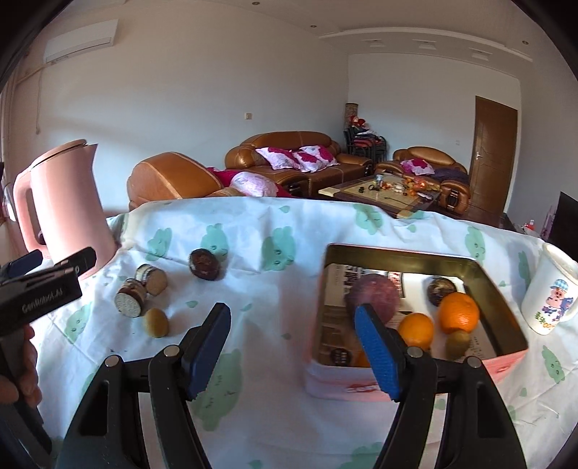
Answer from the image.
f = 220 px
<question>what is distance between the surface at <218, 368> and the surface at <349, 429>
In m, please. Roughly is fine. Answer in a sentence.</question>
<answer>As the crow flies, the surface at <218, 368> to the surface at <349, 429> is 0.11 m.</answer>
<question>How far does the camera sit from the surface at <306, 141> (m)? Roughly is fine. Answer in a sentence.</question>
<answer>The z-distance from the camera to the surface at <306, 141> is 2.96 m.</answer>
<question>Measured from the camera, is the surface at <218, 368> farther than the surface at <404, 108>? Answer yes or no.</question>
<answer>no</answer>
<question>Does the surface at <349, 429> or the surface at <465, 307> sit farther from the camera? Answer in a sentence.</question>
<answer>Measured from the camera, the farther of the surface at <349, 429> and the surface at <465, 307> is the surface at <465, 307>.</answer>
